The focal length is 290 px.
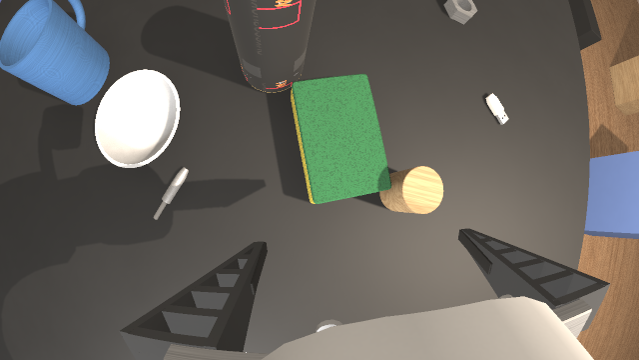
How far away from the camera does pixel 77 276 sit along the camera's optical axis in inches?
7.96

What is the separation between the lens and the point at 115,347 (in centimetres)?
20.2

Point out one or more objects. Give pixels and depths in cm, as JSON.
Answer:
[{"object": "plug", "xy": [172, 190], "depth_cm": 21.5}, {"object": "cylinder", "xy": [413, 191], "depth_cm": 19.7}, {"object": "USB stick", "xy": [496, 108], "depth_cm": 26.0}, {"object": "bowl", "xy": [137, 118], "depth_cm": 21.8}, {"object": "nut", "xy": [457, 12], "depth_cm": 25.7}, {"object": "sponge", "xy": [339, 138], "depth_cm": 21.2}]

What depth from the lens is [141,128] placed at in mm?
218

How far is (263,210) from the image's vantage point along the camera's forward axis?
231mm

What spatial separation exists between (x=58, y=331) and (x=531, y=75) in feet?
2.063

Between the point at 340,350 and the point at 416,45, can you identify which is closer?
the point at 340,350

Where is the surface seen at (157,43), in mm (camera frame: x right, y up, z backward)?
(-155, 131, -228)

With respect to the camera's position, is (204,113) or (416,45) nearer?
(204,113)

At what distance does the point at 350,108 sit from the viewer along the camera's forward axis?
214mm

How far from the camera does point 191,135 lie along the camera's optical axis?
8.95 inches

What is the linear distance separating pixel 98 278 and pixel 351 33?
33.5cm

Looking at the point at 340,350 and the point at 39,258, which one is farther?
the point at 39,258

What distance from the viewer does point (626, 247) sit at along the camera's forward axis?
53.40 inches

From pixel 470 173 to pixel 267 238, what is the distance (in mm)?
200

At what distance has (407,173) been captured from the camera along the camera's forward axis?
198 millimetres

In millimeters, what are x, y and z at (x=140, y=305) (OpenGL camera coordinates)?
(-161, -113, -210)

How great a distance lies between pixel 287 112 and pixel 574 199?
0.378m
